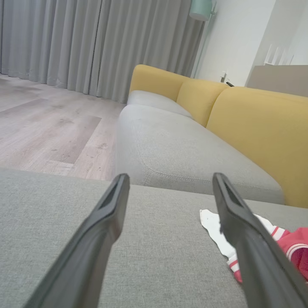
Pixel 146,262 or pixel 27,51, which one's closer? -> Looks like pixel 146,262.
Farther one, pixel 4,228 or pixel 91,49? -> I think pixel 91,49.
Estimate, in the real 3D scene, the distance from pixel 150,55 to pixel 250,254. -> Around 3.72 m, point to point.
